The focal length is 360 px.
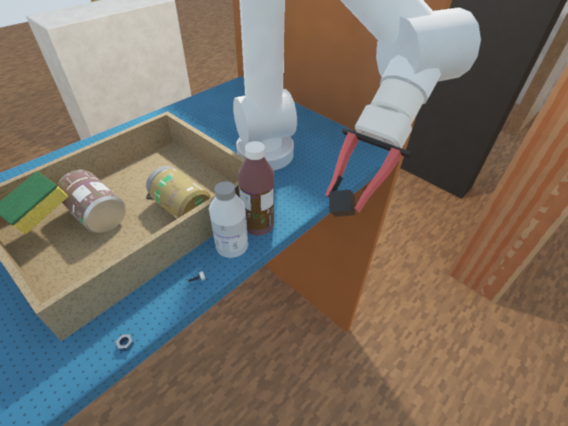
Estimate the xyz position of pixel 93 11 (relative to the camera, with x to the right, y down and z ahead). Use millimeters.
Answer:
(-932, -984, 1770)

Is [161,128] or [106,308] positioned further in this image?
[161,128]

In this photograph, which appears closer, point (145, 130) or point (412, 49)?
point (412, 49)

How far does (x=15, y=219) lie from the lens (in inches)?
22.04

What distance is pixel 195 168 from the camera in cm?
77.8

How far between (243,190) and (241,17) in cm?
29.2

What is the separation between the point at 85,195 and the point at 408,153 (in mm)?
517

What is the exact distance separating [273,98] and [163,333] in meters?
0.452

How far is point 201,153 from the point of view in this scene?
77.2 centimetres

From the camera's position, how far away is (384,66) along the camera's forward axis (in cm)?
54.5

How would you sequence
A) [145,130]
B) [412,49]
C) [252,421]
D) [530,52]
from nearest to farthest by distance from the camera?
[412,49], [145,130], [252,421], [530,52]

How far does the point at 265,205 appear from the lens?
23.71 inches

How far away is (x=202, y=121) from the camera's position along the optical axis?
91.8cm

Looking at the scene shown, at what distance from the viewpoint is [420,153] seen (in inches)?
81.52

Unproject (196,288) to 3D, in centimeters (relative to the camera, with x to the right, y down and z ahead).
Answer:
(-13.7, 11.9, 56.8)

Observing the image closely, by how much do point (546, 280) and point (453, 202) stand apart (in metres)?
0.570

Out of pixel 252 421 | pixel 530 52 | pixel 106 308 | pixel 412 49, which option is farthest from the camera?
pixel 530 52

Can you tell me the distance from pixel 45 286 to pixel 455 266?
61.11 inches

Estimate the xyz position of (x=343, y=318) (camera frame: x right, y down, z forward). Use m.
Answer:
(0.234, 0.412, 1.414)

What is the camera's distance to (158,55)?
6.673ft

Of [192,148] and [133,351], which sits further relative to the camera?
[192,148]

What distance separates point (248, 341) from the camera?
1426 mm

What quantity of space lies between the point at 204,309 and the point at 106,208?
0.795 ft
